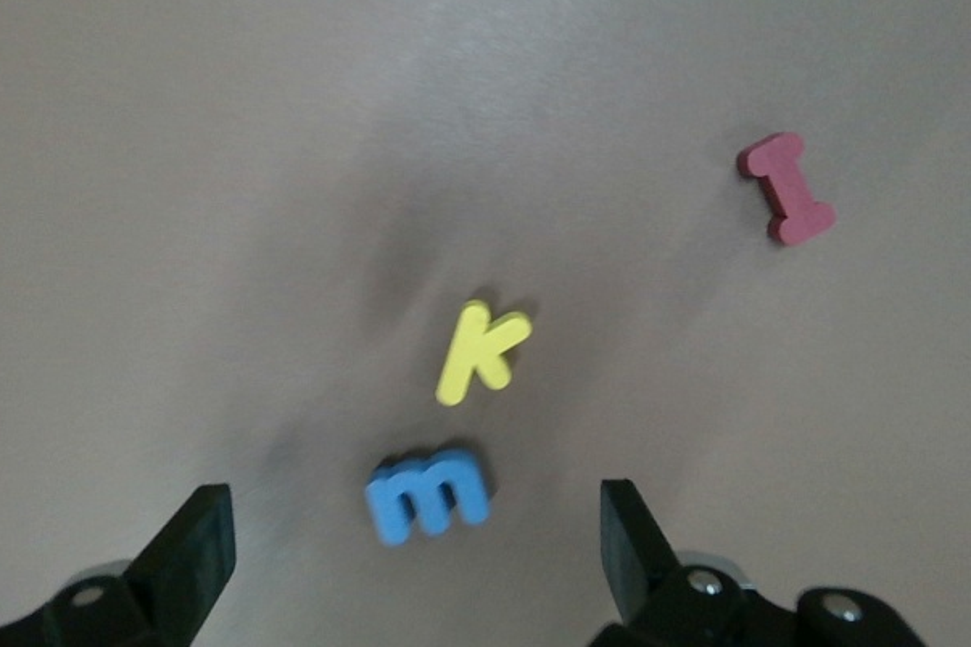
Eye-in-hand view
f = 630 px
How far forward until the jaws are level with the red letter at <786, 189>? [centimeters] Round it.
3
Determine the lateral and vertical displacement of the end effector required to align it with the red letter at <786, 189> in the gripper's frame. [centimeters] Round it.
11 right, 8 up
